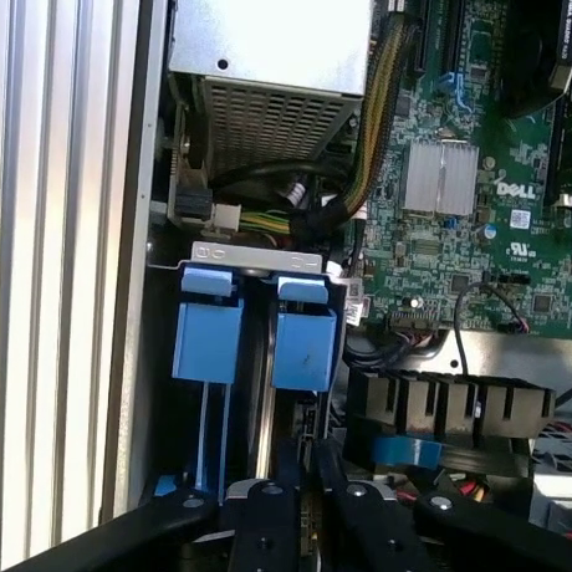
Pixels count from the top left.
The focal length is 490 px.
To get the finned silver heatsink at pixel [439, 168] more centred, should the arm rotate the camera a bit left?
No.
With 12 o'clock as straight ahead, which is closer to the direction of the finned silver heatsink for a viewer in front of the camera looking back at it: 9 o'clock or 3 o'clock?
9 o'clock.
